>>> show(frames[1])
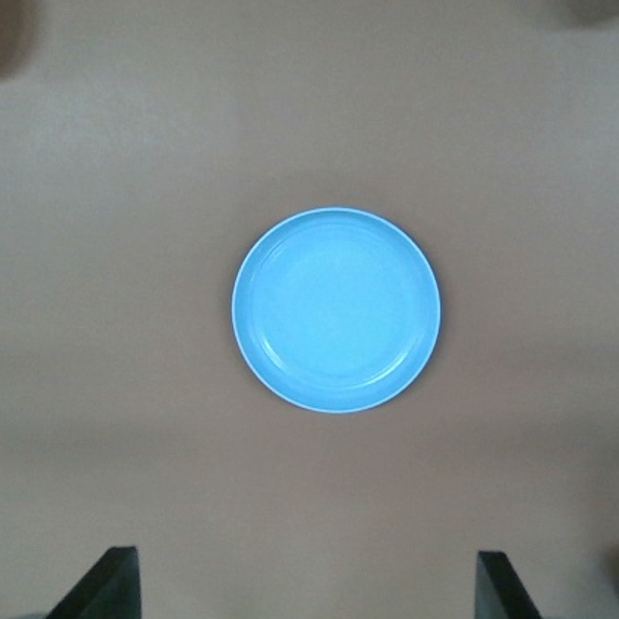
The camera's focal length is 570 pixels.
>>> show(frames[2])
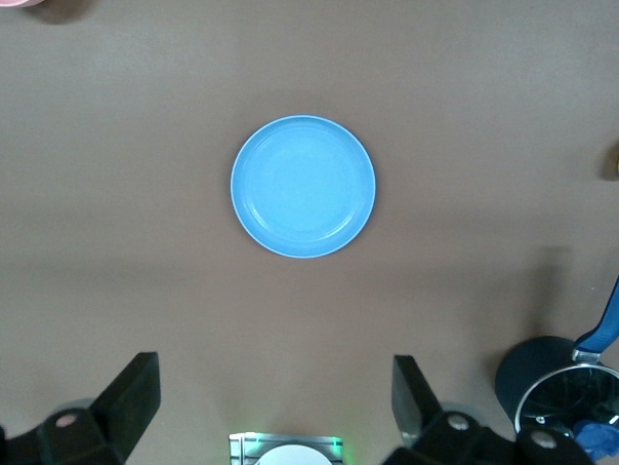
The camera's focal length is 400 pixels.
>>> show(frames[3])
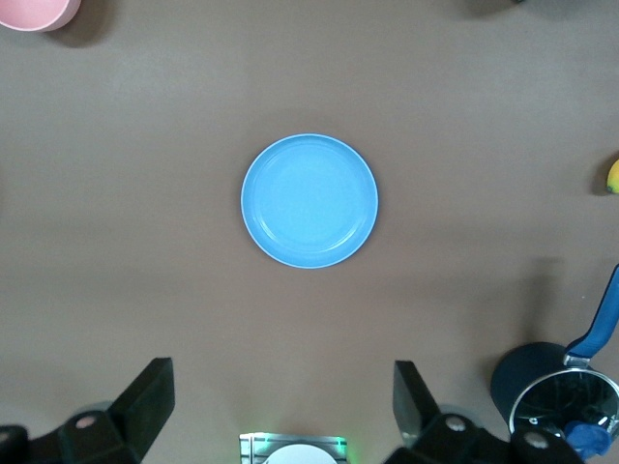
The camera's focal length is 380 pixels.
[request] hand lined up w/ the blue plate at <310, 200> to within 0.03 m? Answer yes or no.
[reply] No.
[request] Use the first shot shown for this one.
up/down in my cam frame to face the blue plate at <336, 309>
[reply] up
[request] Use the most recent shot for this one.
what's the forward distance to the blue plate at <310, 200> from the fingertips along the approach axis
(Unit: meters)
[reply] 0.411
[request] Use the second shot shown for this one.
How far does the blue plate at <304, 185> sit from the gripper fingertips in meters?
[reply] 0.417
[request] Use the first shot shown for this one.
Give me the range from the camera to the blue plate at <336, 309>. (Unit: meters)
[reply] 0.567
